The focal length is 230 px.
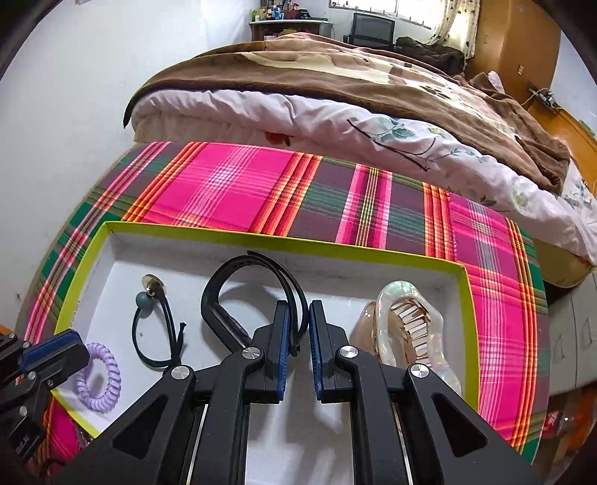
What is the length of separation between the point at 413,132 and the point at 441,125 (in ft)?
0.404

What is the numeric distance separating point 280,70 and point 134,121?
1.634ft

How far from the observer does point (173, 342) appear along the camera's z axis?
0.116 m

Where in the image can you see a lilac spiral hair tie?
(99, 377)

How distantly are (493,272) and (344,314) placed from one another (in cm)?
15.9

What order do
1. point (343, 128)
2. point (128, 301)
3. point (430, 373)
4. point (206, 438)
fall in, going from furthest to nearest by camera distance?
1. point (343, 128)
2. point (128, 301)
3. point (430, 373)
4. point (206, 438)

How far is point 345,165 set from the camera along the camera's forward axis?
0.734 feet

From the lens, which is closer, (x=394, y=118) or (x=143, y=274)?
(x=143, y=274)

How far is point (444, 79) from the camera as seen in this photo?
3.016 ft

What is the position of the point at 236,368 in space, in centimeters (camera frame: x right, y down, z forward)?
(-2.0, 4.0, 6.9)

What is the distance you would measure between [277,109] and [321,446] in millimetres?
549

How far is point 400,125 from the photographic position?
394 millimetres

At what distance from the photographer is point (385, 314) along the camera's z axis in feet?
0.343

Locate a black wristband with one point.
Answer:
(223, 287)

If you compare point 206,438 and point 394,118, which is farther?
point 394,118

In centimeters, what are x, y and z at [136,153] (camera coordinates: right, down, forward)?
(-23.6, -14.3, 25.3)

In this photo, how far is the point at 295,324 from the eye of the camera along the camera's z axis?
118mm

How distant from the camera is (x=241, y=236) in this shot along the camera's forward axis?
0.137m

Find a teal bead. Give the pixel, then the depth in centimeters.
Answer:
[144, 301], 13.0 centimeters

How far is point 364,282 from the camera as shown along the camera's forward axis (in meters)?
0.150
